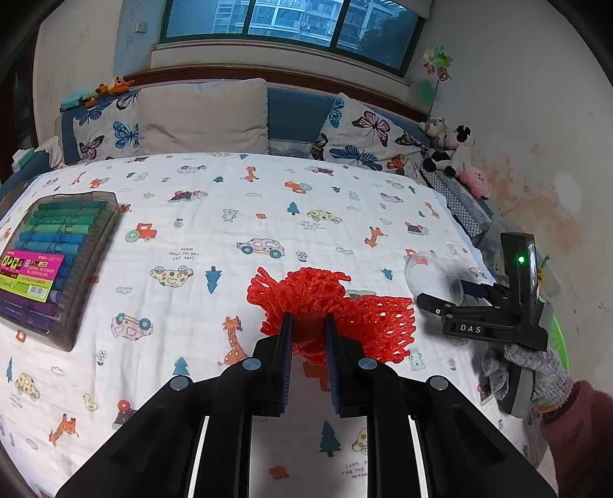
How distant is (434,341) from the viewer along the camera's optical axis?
0.233 meters

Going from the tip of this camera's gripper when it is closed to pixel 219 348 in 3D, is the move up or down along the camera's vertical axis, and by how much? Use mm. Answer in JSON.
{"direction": "down", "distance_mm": 40}

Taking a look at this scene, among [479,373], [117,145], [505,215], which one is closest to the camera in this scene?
[479,373]

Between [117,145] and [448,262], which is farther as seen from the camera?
[117,145]

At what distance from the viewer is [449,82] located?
3.371 feet

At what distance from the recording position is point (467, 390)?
0.194 metres

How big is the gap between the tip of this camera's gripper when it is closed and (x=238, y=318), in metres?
0.099

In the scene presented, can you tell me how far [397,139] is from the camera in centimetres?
102.8

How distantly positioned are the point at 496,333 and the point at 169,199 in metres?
0.432

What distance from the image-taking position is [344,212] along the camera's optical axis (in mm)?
354

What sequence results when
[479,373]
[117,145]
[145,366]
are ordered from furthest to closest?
[117,145], [479,373], [145,366]

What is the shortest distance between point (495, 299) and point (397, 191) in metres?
0.314

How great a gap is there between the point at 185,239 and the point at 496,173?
141.7cm

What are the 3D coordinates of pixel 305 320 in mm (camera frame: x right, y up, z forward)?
(0, -29, 113)

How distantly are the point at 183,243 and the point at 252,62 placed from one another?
1.666m

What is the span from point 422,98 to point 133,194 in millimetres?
1860

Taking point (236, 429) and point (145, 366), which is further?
point (145, 366)

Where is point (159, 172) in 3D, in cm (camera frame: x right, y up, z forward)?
(-25.0, 15.1, 32.7)

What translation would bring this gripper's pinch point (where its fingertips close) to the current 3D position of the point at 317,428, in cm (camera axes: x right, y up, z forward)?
(1.0, -10.0, 2.5)

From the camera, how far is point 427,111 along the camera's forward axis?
128.6cm

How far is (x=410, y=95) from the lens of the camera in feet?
4.833

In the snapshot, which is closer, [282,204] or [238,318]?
[238,318]

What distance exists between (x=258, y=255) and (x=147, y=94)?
3.285 ft

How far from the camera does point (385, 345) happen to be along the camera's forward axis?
0.419ft

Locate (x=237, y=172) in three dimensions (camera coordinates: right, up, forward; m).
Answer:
(-0.114, 0.149, 0.367)

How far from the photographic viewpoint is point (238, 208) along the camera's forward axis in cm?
30.5

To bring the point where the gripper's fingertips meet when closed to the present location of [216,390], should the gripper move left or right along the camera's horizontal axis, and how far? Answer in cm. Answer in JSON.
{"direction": "left", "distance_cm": 2.6}
